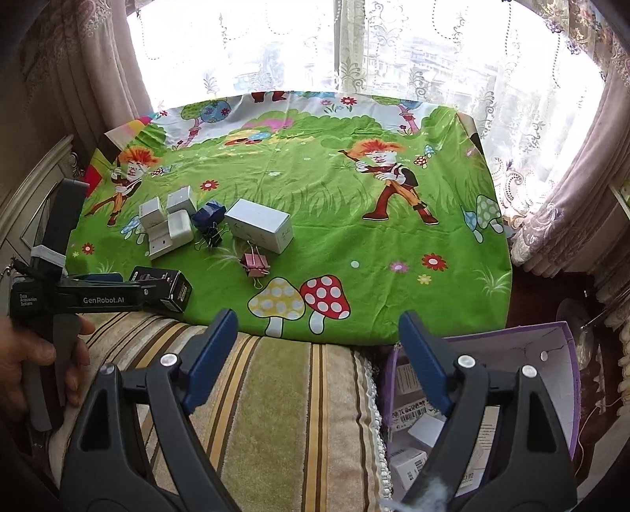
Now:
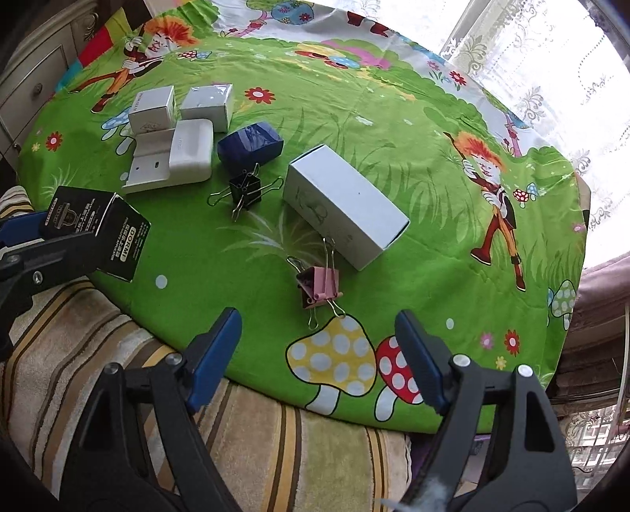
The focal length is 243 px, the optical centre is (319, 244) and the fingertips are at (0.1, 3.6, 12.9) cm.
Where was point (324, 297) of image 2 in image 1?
[254, 266]
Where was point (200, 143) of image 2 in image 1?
[183, 222]
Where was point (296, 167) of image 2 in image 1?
[228, 214]
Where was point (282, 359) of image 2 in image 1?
[246, 308]
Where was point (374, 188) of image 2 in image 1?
[272, 209]
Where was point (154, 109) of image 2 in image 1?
[152, 212]
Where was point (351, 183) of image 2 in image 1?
[254, 210]
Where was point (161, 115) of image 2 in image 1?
[157, 214]
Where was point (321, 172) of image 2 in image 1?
[239, 212]
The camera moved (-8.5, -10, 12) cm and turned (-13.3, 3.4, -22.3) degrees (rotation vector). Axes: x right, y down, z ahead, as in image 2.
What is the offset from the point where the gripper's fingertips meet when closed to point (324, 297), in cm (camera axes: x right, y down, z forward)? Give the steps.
In image 1: (254, 266)
Lens distortion: small
Without the rotation = (254, 266) rotated by (13.3, -3.4, 22.3) degrees = (245, 180)
Parallax in y = 180 - 297 = -117 px
Pixels from centre = 180 - 244 = -64 px
Depth = (focal length * move down - pixels from centre * move ahead) / parallax = (243 * (-10) - (-64) * 12) / (-117) = (-2430 - (-768)) / (-117) = -1662 / (-117) = 14.2 cm
Right of the camera = (x - centre x) * depth / focal length = (324 - 319) * 14.2 / 243 = 0.3 cm
Down from the camera = (y - centre y) * depth / focal length = (297 - 244) * 14.2 / 243 = 3.1 cm
From the fingertips = (right, down, depth) - fingertips = (0.3, 3.1, 14.2) - (0.1, 3.6, 12.9) = (0.2, -0.5, 1.3) cm
Is that point where the fingertips would close? maybe
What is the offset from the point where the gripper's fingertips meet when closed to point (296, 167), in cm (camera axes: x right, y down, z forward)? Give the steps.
In image 1: (228, 214)
Lens distortion: too large to triangulate
Depth ≈ 15.3 cm
Right of the camera ≈ -1.5 cm
Down from the camera ≈ -5.1 cm
From the fingertips = (right, down, depth) - fingertips = (-1.5, -5.1, 15.3) - (0.1, 3.6, 12.9) = (-1.6, -8.7, 2.4) cm
Is that point where the fingertips would close? no
